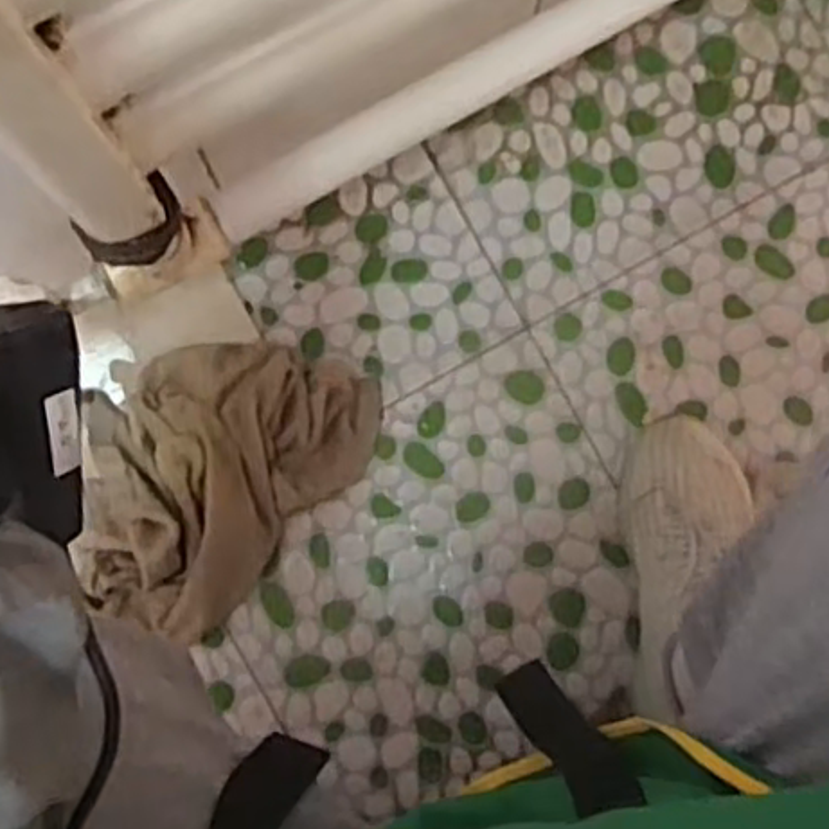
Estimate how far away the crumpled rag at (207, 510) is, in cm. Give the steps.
Edge pixels: (85, 427), (381, 427)
Real span ≈ 20.8 cm
Apparent span = 381 − 85 = 296 px
Focal length ≈ 1110 px
Distance = focal length × real span / apparent span = 1110 × 20.8 / 296 = 78.0 cm
